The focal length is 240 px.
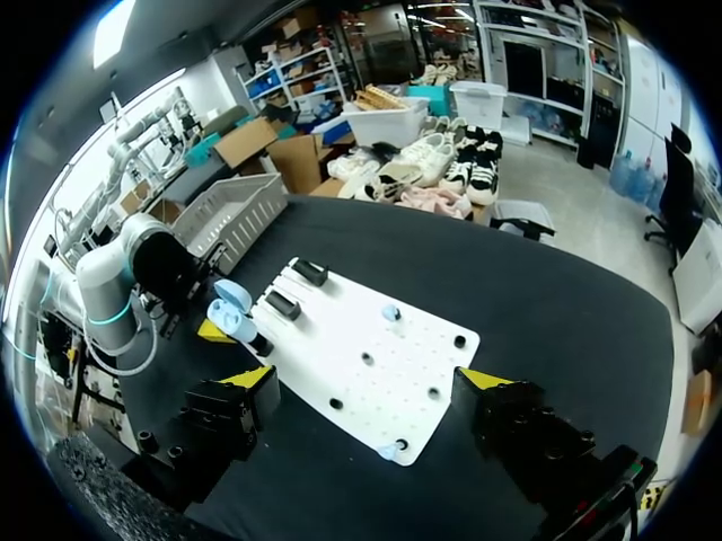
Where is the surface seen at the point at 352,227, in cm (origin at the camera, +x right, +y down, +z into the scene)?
(-2.3, -9.6, 40.1)

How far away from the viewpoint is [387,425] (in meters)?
0.205

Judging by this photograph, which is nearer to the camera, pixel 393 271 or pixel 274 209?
pixel 393 271

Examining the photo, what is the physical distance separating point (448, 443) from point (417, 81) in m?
1.600

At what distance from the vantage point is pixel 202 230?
591mm

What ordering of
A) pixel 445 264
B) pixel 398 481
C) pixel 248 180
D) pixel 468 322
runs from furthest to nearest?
pixel 248 180 > pixel 445 264 > pixel 468 322 > pixel 398 481

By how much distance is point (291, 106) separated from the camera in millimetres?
3015

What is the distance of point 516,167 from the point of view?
1.665 metres

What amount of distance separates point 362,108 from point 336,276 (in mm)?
1187

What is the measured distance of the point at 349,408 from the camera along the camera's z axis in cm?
22.4

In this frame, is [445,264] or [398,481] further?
[445,264]

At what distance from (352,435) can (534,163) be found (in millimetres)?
2532

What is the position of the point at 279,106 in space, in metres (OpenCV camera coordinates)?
(-1.560, -3.178, 3.199)

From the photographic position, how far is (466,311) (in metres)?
0.264

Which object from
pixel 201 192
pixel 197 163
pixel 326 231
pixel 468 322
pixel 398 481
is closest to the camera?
pixel 398 481

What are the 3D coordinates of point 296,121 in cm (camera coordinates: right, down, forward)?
(-108.6, -251.9, 296.0)

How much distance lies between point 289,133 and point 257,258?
9.671 ft

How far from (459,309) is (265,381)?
0.237 metres

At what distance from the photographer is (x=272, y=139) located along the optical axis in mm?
1167

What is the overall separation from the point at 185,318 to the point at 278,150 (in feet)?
5.171

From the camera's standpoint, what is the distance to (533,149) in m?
1.810

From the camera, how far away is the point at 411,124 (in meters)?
0.925

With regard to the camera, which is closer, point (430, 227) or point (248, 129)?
point (430, 227)
